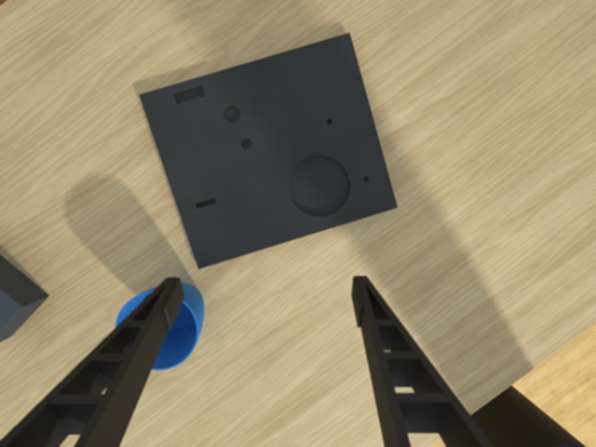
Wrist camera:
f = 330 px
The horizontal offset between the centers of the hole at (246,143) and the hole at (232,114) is 1 inch.
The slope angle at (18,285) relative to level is 90°.
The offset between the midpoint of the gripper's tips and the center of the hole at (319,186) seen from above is 2 inches.
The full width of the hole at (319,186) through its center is 2 inches.
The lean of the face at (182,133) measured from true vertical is 90°.
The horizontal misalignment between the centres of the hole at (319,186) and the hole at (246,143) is 3 inches.
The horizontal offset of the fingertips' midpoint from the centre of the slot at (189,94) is 5 inches.
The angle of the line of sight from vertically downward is 6°.
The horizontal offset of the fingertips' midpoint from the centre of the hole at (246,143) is 3 inches.
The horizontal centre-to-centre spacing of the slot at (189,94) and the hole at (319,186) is 5 inches.
